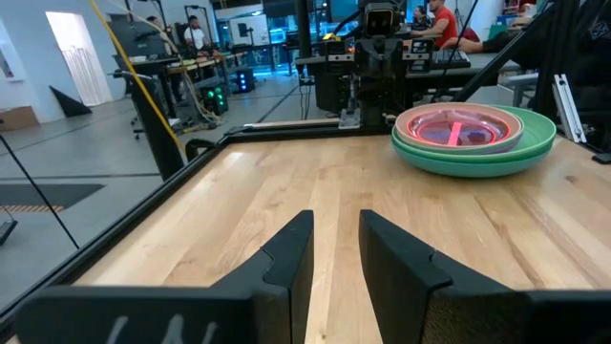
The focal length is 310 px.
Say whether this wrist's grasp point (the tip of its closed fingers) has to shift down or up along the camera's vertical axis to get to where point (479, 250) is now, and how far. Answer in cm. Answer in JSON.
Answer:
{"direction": "down", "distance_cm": 6.1}

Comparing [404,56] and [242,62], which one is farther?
[242,62]

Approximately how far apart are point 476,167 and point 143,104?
4.871ft

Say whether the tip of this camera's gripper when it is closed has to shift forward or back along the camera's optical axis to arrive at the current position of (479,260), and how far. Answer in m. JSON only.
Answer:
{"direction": "forward", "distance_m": 0.204}

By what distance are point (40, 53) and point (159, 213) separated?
6.836m

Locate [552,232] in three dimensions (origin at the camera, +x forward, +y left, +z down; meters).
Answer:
(0.340, -0.272, 0.064)

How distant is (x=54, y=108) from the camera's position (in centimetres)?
556.0

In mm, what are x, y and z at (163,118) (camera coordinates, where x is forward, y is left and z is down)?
(1374, 643, -252)

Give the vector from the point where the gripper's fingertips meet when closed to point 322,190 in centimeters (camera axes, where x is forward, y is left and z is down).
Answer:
(39.8, -1.3, 0.6)

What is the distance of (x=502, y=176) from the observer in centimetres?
47.8

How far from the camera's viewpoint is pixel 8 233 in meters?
2.477

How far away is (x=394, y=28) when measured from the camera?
0.544 m

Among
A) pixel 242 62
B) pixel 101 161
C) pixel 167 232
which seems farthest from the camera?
pixel 242 62

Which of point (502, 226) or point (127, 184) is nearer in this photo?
point (502, 226)

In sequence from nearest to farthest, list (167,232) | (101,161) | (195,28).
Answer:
(167,232) < (101,161) < (195,28)

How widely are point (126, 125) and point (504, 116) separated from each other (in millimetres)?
6063

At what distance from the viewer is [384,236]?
3.25 inches

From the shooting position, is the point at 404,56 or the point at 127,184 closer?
the point at 404,56

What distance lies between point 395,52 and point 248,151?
0.390 metres

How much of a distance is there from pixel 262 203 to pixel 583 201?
1.434ft

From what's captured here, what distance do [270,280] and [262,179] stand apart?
1.713 feet

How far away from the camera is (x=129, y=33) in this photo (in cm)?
485.6

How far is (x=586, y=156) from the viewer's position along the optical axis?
51.1cm

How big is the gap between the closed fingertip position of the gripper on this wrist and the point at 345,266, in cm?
23.7

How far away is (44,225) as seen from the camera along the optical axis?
257.3 cm

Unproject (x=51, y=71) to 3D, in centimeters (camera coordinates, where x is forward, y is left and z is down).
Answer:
(542.0, 455.4, -184.6)

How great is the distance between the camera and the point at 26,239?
2.402 m
